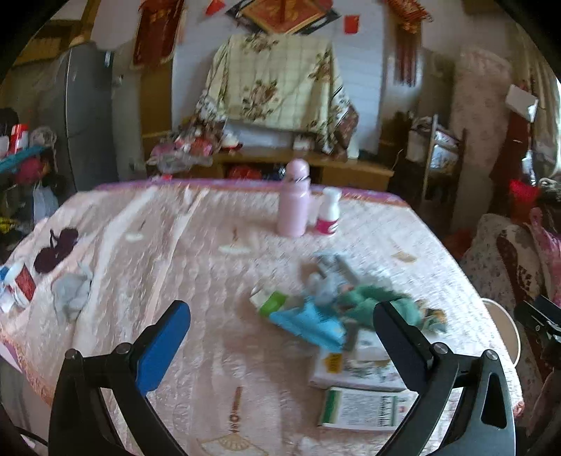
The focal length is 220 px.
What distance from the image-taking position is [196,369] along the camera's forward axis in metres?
0.224

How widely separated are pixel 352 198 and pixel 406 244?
0.283 meters

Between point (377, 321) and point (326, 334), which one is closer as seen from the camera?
point (377, 321)

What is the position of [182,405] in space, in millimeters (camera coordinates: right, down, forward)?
(-114, 193, 177)

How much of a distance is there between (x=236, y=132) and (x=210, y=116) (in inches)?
11.11

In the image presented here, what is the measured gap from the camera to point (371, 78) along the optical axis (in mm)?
1244

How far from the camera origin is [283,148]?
1.597 meters

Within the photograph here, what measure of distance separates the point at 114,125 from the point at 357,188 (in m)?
2.310

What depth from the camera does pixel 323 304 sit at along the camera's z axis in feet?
0.879

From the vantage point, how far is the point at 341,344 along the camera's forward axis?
8.24 inches

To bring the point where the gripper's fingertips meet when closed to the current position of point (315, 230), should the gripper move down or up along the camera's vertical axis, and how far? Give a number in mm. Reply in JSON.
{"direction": "up", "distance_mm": 60}

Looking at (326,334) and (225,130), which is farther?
(225,130)

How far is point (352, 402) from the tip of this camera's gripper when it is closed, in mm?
165

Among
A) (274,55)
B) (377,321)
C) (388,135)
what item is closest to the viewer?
(377,321)

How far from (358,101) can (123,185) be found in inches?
67.10

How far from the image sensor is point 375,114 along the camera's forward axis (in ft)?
4.637

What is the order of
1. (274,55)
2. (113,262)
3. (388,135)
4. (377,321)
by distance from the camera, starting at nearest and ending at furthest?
1. (377,321)
2. (113,262)
3. (274,55)
4. (388,135)

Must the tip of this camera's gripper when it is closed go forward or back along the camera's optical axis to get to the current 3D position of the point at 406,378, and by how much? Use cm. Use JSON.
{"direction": "back", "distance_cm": 6.8}

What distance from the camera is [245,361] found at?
0.243 metres

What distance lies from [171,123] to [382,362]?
1.993m

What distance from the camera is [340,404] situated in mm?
172

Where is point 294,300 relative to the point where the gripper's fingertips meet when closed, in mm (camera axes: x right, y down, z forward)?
(23, 57, 191)

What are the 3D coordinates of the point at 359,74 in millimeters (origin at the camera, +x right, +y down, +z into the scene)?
(628, -1311, 1236)

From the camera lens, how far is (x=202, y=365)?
229mm

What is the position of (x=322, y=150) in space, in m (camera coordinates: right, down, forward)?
(0.322, -0.684, 1.517)

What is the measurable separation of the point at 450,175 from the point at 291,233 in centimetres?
150.3

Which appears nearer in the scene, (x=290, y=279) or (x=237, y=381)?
(x=237, y=381)
